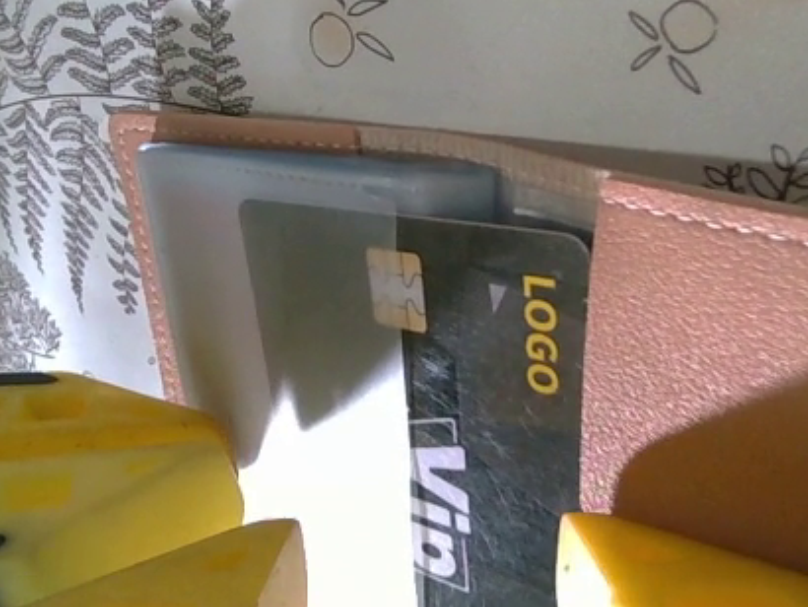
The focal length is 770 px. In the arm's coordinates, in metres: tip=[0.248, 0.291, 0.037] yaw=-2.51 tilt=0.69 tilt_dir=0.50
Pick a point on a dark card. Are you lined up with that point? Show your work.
Dark card: pixel (507, 446)
Spot straight below the gripper: (490, 501)
Gap right in the picture: about 0.003 m
Gap up in the picture: about 0.010 m
Picture right, in the arm's axes = (cos(yaw), sin(yaw)) = (cos(-2.51), sin(-2.51)) = (-0.807, -0.590)
Picture up, in the arm's axes = (-sin(yaw), cos(yaw)) = (0.590, -0.807)
Move = gap right * picture right + gap up * picture up = 0.003 * (-0.807, -0.590) + 0.010 * (0.590, -0.807) = (0.003, -0.010) m
New position = tip + move = (0.248, 0.291) + (0.003, -0.010) = (0.251, 0.281) m
Distance to move = sqrt(0.003^2 + (-0.010)^2) = 0.010 m
Lined up (within 0.02 m)? 0.010 < 0.02, so yes
